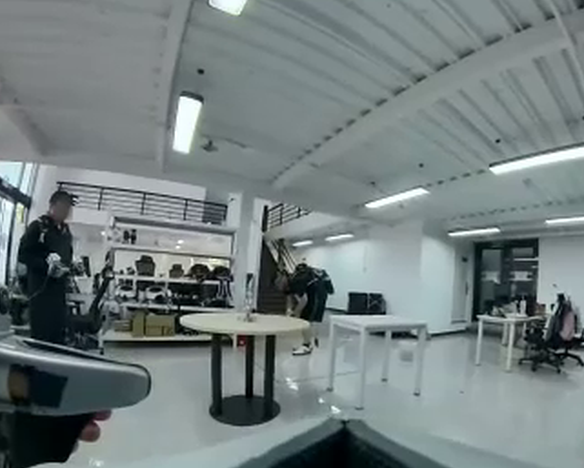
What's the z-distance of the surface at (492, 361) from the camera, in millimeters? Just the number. 3134
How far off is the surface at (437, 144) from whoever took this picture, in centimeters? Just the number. 301.7
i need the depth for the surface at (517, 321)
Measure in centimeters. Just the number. 276.0
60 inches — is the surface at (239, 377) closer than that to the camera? No.
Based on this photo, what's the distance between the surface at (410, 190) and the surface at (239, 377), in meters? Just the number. 3.196
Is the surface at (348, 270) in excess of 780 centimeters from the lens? No.
